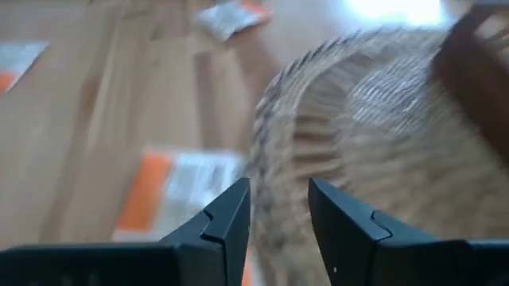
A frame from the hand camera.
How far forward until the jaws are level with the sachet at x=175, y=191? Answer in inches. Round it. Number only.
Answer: 2
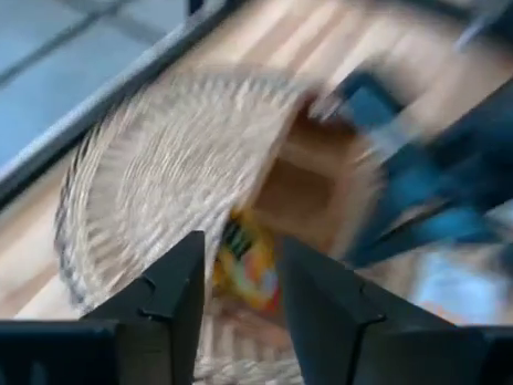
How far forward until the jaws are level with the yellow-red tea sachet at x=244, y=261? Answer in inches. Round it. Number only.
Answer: 6
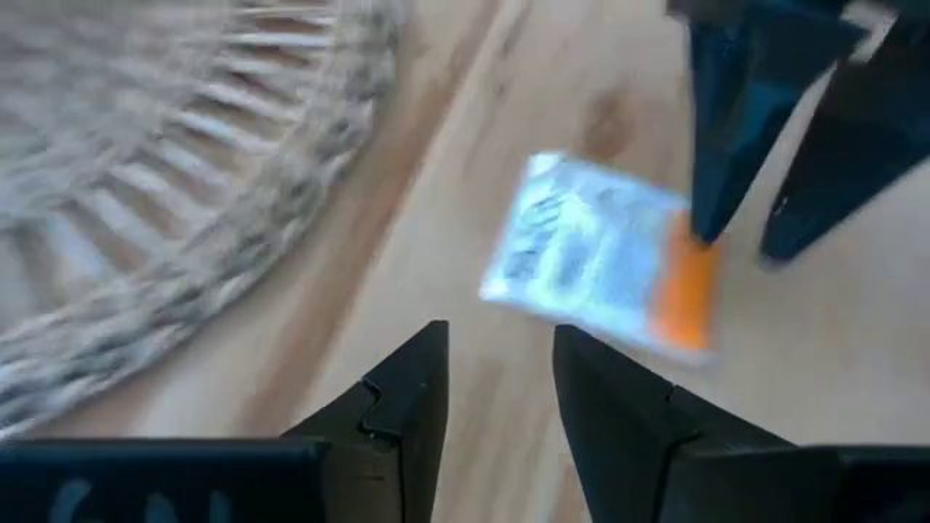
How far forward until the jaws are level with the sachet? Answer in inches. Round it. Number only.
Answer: 3
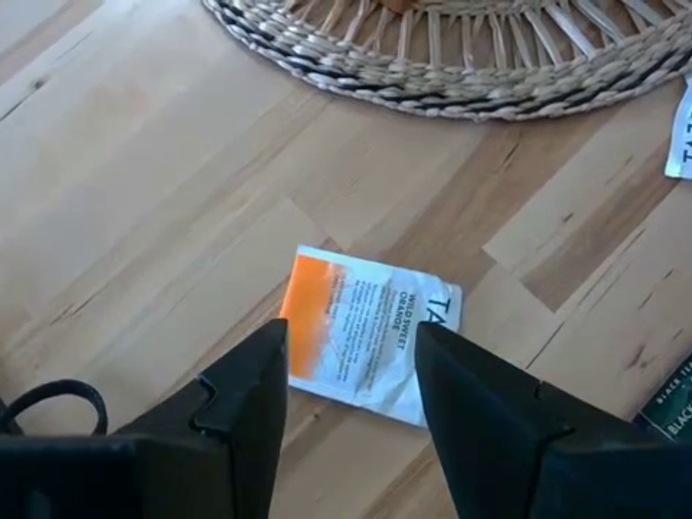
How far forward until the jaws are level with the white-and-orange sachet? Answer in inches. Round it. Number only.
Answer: 4
